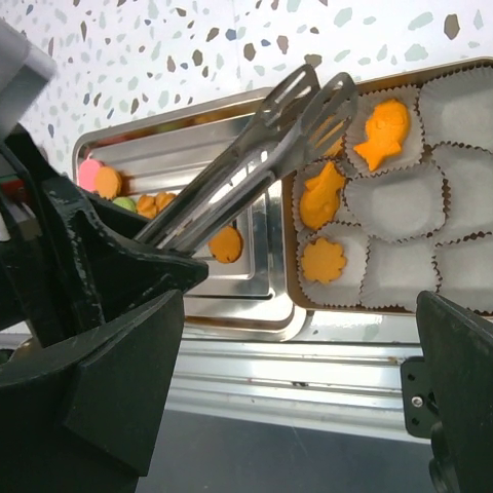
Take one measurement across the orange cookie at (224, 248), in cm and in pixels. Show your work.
True span ≈ 4.0 cm
Edge pixels: (214, 258), (240, 235)
Apparent span = √((240 - 214)² + (258 - 235)²) = 35 px
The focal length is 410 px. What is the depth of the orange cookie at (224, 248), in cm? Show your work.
Depth = focal length × true span / apparent span = 410 × 4.0 / 35 = 46.9 cm
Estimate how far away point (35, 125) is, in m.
0.603
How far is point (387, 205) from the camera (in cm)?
36.3
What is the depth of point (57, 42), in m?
0.568
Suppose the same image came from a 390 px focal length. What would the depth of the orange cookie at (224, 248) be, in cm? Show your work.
Depth = focal length × true span / apparent span = 390 × 4.0 / 35 = 44.6 cm
